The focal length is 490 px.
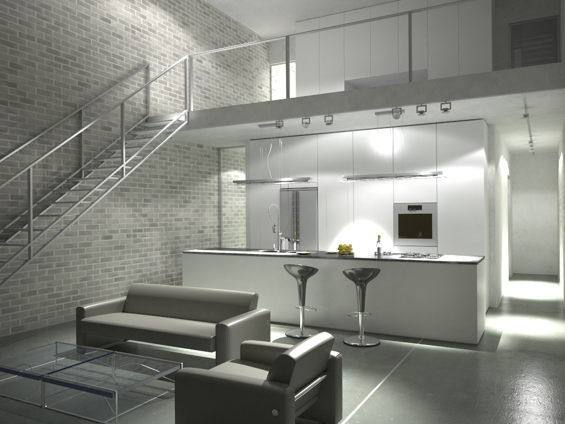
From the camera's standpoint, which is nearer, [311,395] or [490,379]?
[311,395]

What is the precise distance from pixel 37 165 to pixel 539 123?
7.72m

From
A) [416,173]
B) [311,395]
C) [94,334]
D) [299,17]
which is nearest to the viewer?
[311,395]

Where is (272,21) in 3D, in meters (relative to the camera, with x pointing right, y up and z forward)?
(-0.22, 4.40, 11.29)

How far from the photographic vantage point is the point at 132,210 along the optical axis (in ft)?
27.4

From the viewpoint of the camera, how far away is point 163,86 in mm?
9060

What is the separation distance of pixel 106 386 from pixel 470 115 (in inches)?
240

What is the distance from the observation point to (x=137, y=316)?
5579 millimetres

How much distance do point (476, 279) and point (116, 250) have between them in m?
5.51

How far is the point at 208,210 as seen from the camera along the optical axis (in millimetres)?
10250

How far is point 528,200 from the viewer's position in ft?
40.3

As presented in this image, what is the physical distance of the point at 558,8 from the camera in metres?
9.55

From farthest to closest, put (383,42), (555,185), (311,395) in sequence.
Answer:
(555,185) → (383,42) → (311,395)

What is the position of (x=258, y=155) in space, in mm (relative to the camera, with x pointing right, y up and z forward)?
(-459, 1081, 9349)

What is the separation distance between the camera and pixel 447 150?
772 cm

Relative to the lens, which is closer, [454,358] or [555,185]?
[454,358]

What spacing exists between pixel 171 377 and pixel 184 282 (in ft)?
10.4

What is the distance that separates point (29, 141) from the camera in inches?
260

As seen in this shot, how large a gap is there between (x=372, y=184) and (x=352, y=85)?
378cm

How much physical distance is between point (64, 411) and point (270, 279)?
3.57 metres

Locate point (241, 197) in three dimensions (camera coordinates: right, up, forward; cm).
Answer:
(-85, 30, 1030)

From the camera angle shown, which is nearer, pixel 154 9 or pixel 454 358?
pixel 454 358

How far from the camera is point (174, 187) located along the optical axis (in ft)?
30.5
